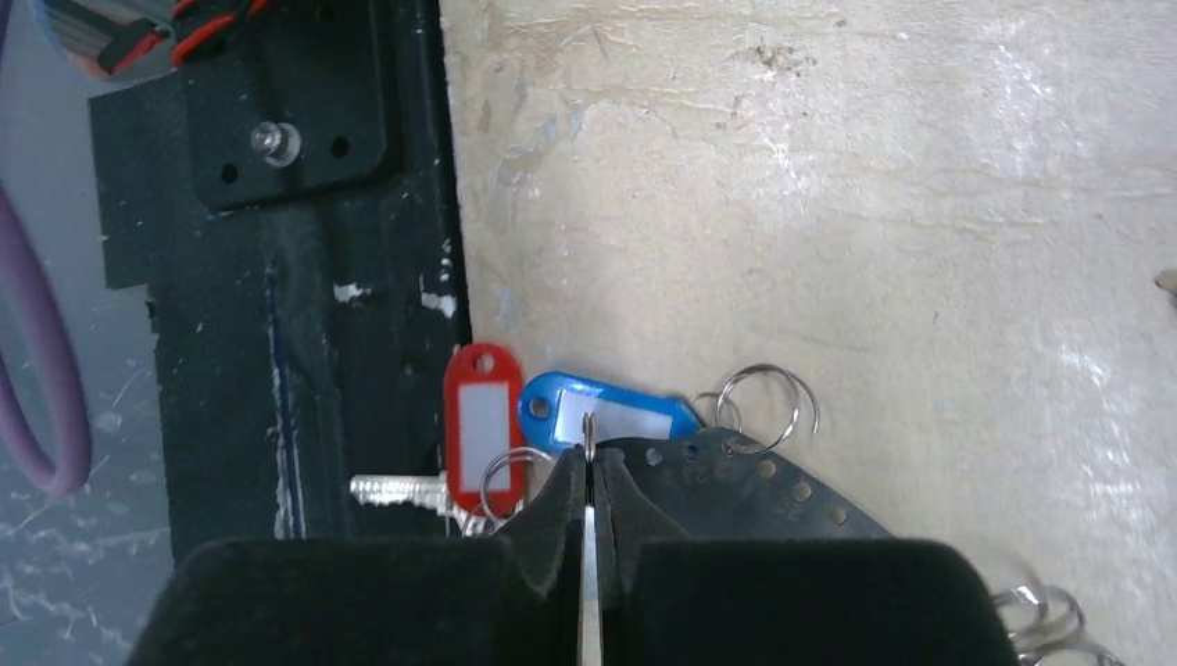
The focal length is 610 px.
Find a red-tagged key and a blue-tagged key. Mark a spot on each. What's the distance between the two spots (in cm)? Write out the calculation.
Red-tagged key: pixel (483, 375), depth ≈ 16.8 cm
Blue-tagged key: pixel (561, 396), depth ≈ 16.2 cm
Offset in the image plane ≈ 2.3 cm
Depth offset = 16.8 − 16.2 = 0.6 cm
Distance = √(offset in the image plane² + depth offset²) = √(2.3² + 0.6²) = 2.4 cm
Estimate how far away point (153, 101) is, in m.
0.199
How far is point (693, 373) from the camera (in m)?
0.158
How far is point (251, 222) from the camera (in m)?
0.189
